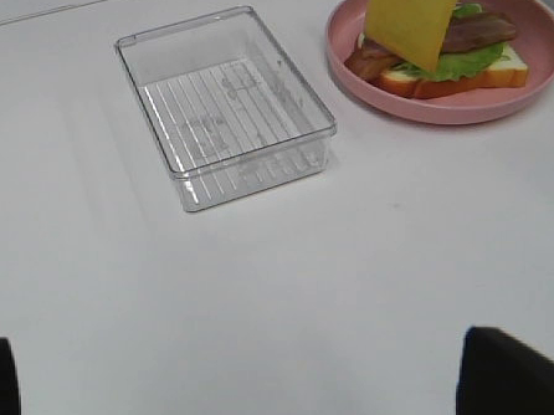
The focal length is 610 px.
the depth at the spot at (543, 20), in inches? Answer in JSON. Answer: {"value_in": 23}
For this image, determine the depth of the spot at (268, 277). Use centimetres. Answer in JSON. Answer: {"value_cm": 43}
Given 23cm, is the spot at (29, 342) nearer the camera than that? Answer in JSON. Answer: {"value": false}
